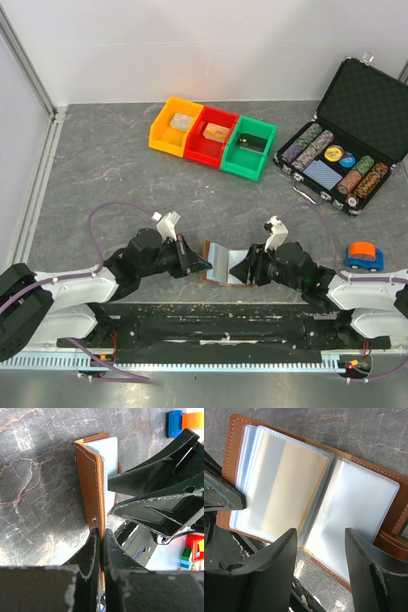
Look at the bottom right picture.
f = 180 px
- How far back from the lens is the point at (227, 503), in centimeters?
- 16.3 centimeters
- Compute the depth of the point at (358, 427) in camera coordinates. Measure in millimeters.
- 154 millimeters
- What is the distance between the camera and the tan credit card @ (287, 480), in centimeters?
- 15.6 centimeters
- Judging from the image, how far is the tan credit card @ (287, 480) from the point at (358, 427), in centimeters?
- 7.6 centimeters
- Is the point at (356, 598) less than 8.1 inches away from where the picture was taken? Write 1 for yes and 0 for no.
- 1
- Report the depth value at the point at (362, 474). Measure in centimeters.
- 13.9 centimeters
